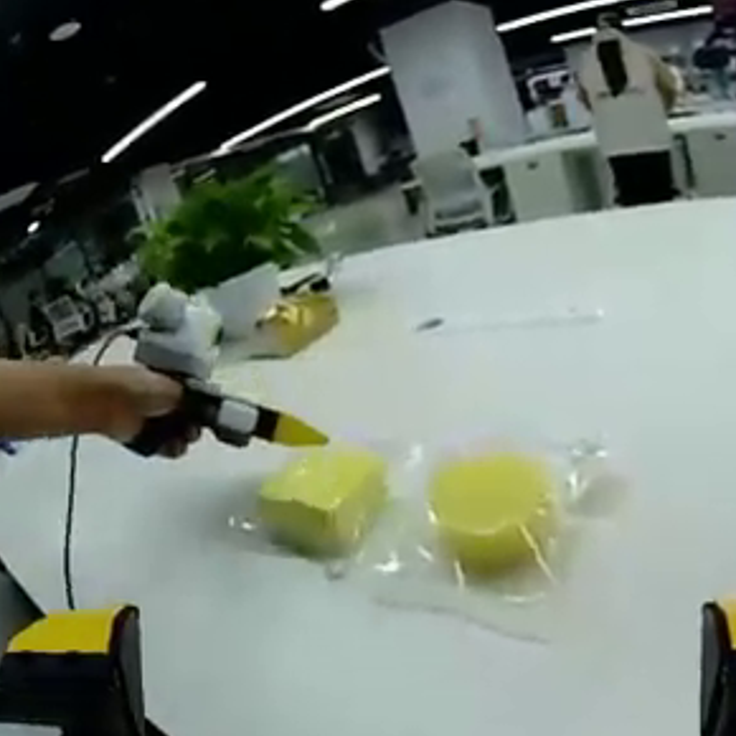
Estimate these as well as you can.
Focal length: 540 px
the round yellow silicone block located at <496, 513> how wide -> 7.2 centimeters
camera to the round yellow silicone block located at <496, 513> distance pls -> 31.0 centimeters
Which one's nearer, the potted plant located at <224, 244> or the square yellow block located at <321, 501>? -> the square yellow block
